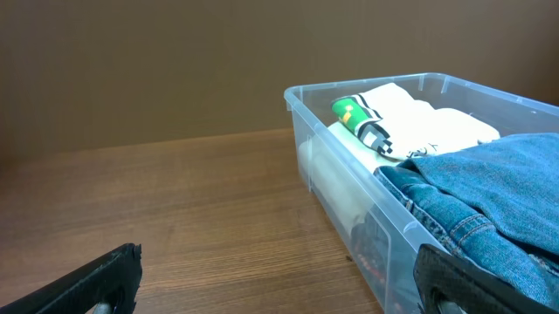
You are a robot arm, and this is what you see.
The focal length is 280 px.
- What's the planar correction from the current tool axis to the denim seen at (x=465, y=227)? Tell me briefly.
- It's 11.7 cm to the right and 4.6 cm down.
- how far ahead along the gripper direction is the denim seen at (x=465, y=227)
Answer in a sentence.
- The denim seen at (x=465, y=227) lies ahead of the gripper tips, along the gripper axis, by 7.0 cm.
